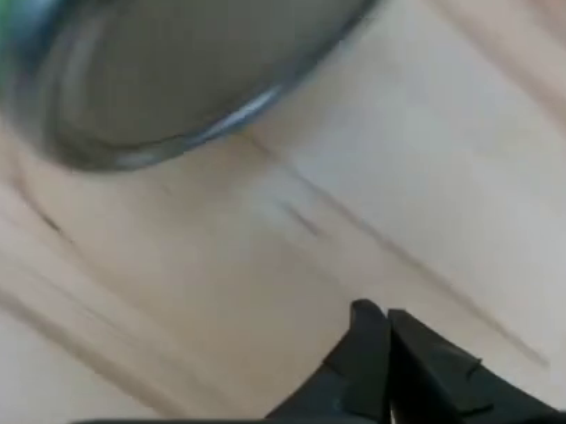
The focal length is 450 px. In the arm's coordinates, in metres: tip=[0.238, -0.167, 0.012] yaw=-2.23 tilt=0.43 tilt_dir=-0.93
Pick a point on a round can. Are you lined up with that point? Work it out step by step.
Round can: at (124, 77)
Spot straight below the gripper: (375, 317)
Error right in the image ≈ -0.068 m
Error up in the image ≈ 0.063 m
Image right, in the arm's axes = (cos(yaw), sin(yaw)) = (cos(-2.23), sin(-2.23)) = (-0.612, -0.790)
Image up, in the arm's axes = (-sin(yaw), cos(yaw)) = (0.790, -0.612)
Move = error right · image right + error up · image up = -0.068 · (-0.612, -0.790) + 0.063 · (0.790, -0.612) = (0.091, 0.015) m
Goal = tip + move = (0.238, -0.167) + (0.091, 0.015) = (0.329, -0.152) m
Distance to move = √(0.091² + 0.015²) = 0.092 m
Lined up (within 0.02 m)? 0.092 ≥ 0.02, so no
